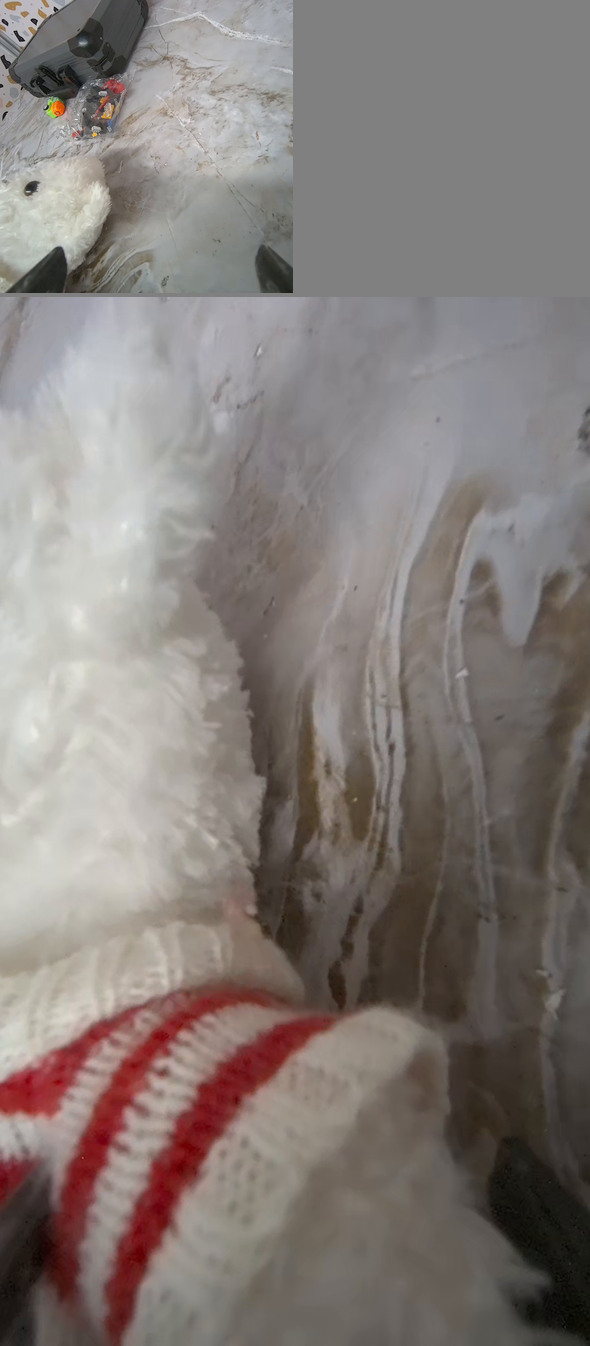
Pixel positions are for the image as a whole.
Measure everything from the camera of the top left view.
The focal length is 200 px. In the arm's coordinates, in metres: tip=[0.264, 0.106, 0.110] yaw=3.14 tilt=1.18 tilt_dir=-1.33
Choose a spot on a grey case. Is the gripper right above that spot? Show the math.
Grey case: pixel (81, 35)
Where the gripper would land: (220, 275)
Gap right in the image ≈ -0.142 m
Gap up in the image ≈ 0.318 m
Image right, in the arm's axes = (cos(yaw), sin(yaw)) = (cos(3.14), sin(3.14)) = (-1.000, 0.002)
Image up, in the arm's axes = (-sin(yaw), cos(yaw)) = (-0.002, -1.000)
Move = gap right × image right + gap up × image up = -0.142 × (-1.000, 0.002) + 0.318 × (-0.002, -1.000) = (0.141, -0.318) m
New position = tip + move = (0.264, 0.106) + (0.141, -0.318) = (0.405, -0.212) m
Distance to move = √(0.141² + (-0.318)²) = 0.348 m
Lined up (within 0.02 m)? 0.348 ≥ 0.02, so no
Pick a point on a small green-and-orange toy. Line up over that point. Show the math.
Small green-and-orange toy: pixel (56, 107)
Where the gripper would land: (220, 275)
Gap right in the image ≈ -0.299 m
Gap up in the image ≈ 0.311 m
Image right, in the arm's axes = (cos(yaw), sin(yaw)) = (cos(3.14), sin(3.14)) = (-1.000, 0.002)
Image up, in the arm's axes = (-sin(yaw), cos(yaw)) = (-0.002, -1.000)
Move = gap right × image right + gap up × image up = -0.299 × (-1.000, 0.002) + 0.311 × (-0.002, -1.000) = (0.298, -0.312) m
New position = tip + move = (0.264, 0.106) + (0.298, -0.312) = (0.562, -0.206) m
Distance to move = √(0.298² + (-0.312)²) = 0.431 m
Lined up before moving (within 0.02 m)? 0.431 ≥ 0.02, so no
